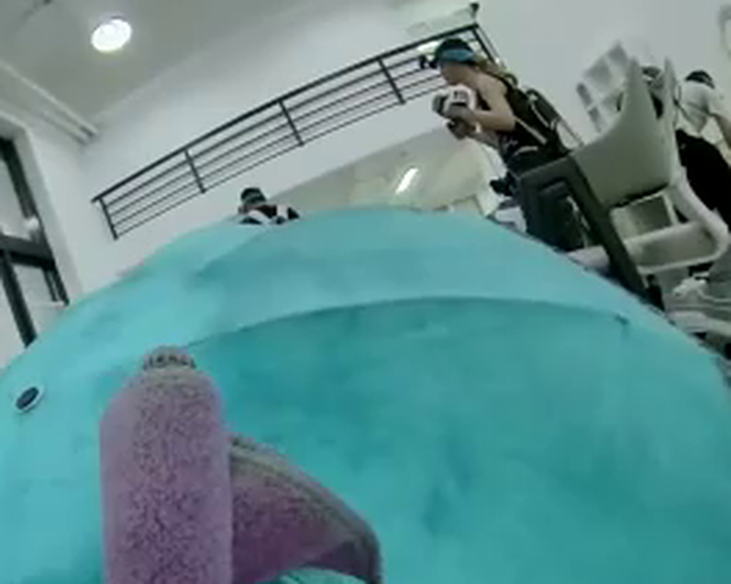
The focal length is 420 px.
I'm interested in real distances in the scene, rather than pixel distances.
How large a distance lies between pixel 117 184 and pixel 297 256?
6573 mm

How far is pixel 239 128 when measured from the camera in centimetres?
581.4

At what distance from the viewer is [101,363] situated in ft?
0.766

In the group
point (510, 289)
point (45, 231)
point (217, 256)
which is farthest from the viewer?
point (45, 231)

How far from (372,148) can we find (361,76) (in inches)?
42.63

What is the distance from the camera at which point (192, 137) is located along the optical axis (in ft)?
18.788

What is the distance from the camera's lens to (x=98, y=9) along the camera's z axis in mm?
4230

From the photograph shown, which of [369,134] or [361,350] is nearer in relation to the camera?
[361,350]

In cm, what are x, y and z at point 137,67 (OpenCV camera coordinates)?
(-294.4, -346.5, 537.7)

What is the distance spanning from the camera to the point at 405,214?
423mm

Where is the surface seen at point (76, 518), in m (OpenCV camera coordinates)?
(-0.129, 0.106, 0.144)

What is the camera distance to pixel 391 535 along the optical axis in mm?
145

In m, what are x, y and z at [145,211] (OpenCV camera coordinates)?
(-3.062, -1.312, 5.625)

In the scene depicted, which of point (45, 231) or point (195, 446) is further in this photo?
point (45, 231)

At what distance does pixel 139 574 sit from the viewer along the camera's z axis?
62mm

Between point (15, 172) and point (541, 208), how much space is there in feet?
19.311

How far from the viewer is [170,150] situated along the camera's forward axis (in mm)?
5702

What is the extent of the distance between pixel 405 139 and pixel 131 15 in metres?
3.864

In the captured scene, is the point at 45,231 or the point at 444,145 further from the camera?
the point at 444,145

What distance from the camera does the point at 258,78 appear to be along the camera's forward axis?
228.68 inches

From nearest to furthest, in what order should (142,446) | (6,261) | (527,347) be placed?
(142,446)
(527,347)
(6,261)

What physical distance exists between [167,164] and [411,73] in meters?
3.618

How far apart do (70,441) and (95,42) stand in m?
6.225
